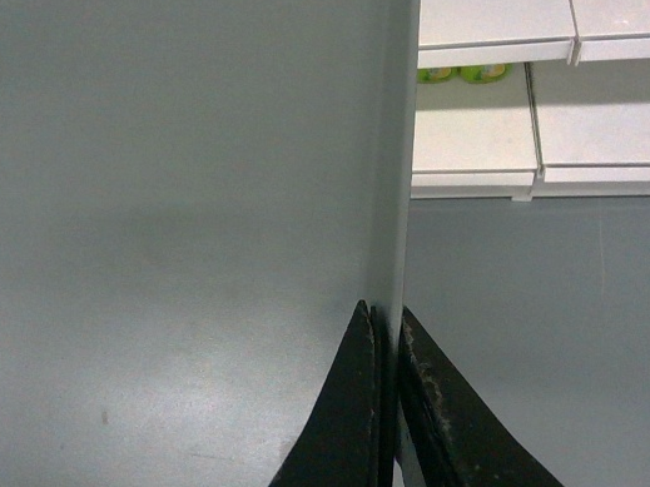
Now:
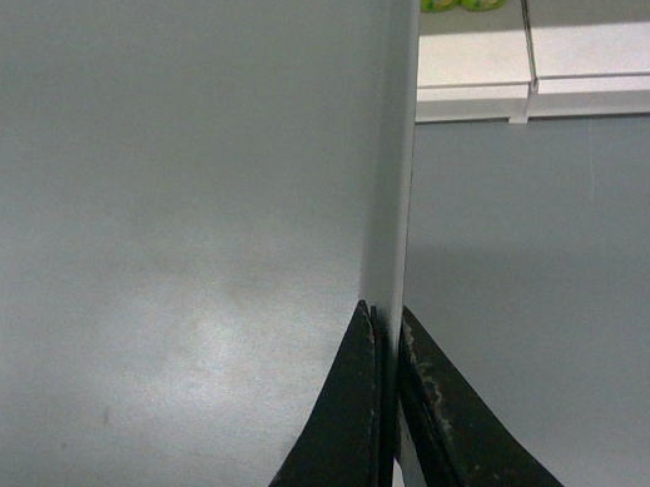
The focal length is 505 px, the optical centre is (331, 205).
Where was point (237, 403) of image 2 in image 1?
moved
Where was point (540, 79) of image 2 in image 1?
[547, 167]
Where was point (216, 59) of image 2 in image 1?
out of view
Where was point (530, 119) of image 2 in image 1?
[534, 198]
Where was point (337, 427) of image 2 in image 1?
on the gripper
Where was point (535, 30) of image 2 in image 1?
[541, 110]
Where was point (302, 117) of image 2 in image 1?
out of view
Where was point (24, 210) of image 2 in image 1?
out of view
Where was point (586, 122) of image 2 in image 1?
[595, 203]
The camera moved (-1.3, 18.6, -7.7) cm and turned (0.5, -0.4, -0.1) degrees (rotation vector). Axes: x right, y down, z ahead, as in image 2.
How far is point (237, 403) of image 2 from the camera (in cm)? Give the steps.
Same point in image 1: it moved, so can't triangulate
Estimated depth ≈ 10.4 cm
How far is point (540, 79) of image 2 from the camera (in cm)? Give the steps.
Same point in image 1: (547, 167)
Lens distortion: small
Corrected for the turn = (547, 167) rotated by (-0.5, 0.4, 0.1) degrees = (551, 172)
Disparity in y = 172 - 79 = 93 px
Pixels from centre = 172 - 205 = -33 px
Depth = (focal length × move down - pixels from centre × move ahead) / disparity = (505 × 18.6 - (-33) × (-7.7)) / 93 = (9393 - 254.1) / 93 = 9138.9 / 93 = 98.3 cm
